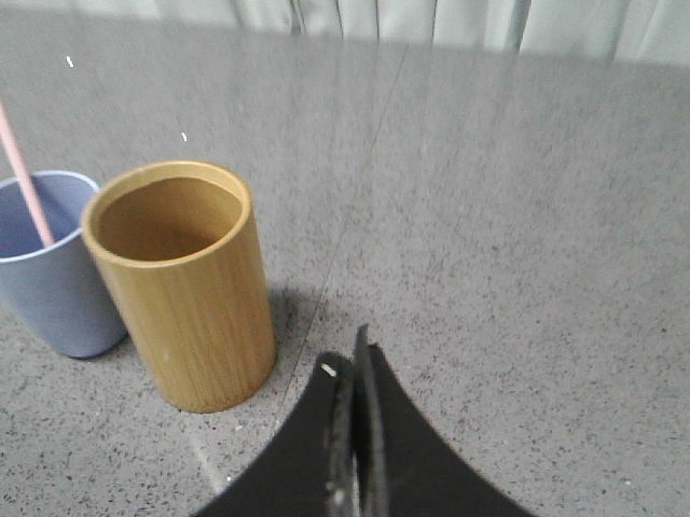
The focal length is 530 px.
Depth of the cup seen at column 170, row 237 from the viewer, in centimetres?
Roughly 31.3 centimetres from the viewpoint.

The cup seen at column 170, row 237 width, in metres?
I'd estimate 0.077 metres.

